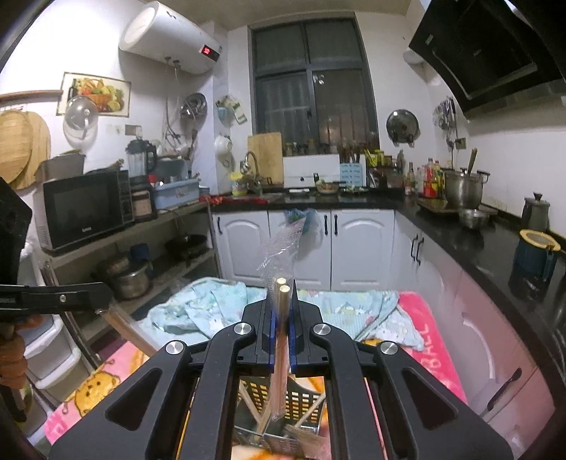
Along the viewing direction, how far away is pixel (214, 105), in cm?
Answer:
160.3 centimetres
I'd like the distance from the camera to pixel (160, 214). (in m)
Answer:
1.093 metres
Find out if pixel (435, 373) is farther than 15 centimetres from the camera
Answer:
yes
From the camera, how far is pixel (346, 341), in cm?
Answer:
7.2 centimetres
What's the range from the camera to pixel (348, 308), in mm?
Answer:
557 millimetres
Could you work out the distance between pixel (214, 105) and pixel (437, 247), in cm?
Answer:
189.7 centimetres
